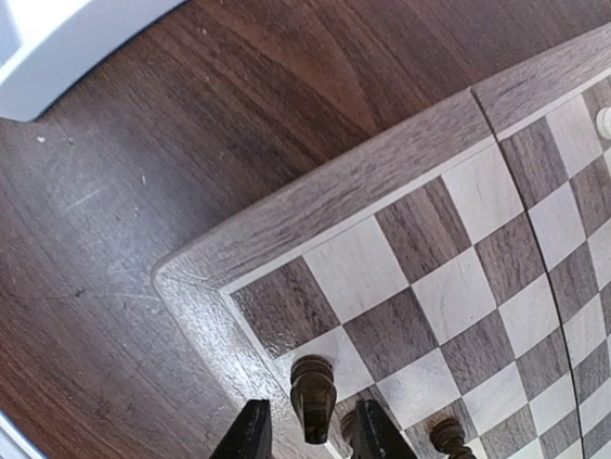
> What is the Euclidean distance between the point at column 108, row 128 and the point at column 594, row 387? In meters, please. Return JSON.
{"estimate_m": 0.282}
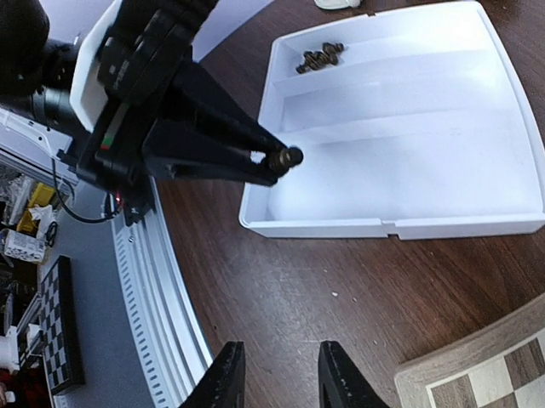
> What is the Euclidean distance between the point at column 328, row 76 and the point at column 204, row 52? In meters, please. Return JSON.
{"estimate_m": 0.339}
